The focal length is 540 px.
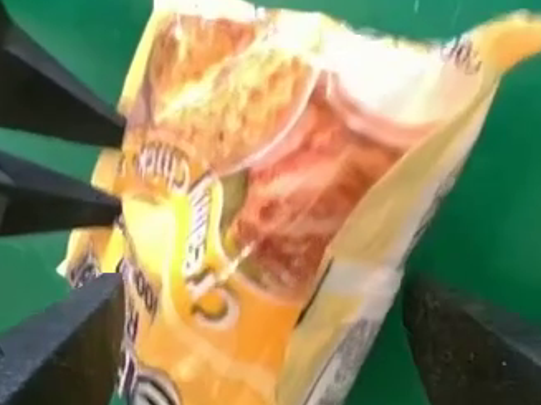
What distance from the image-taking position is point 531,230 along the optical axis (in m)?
0.128

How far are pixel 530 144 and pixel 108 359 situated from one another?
105 mm

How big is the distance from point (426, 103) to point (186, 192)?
0.199ft

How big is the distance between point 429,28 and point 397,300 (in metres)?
0.075

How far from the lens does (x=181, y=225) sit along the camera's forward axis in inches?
5.09

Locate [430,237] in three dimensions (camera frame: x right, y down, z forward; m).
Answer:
(0.041, 0.009, 0.143)

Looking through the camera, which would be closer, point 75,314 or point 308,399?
point 75,314

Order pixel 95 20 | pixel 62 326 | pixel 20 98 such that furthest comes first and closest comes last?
pixel 95 20 > pixel 20 98 > pixel 62 326

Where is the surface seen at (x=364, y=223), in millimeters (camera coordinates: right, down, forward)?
(17, 4, 102)

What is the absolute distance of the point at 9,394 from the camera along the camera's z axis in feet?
0.193

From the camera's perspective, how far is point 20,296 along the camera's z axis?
288 mm

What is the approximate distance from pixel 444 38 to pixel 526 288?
2.71 inches

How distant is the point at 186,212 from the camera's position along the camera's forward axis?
130 mm

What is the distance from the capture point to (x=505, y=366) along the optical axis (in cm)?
7.9

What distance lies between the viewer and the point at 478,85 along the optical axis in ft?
0.316

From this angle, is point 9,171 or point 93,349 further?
point 9,171

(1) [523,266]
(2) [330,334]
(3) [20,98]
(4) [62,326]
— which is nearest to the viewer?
(4) [62,326]

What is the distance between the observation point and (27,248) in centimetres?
29.4

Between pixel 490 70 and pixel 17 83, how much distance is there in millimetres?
158

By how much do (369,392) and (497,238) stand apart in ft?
0.170

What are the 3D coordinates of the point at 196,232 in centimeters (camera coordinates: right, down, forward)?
(-1.7, 0.7, 12.4)

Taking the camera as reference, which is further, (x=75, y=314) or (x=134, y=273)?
(x=134, y=273)

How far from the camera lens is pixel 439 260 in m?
0.140
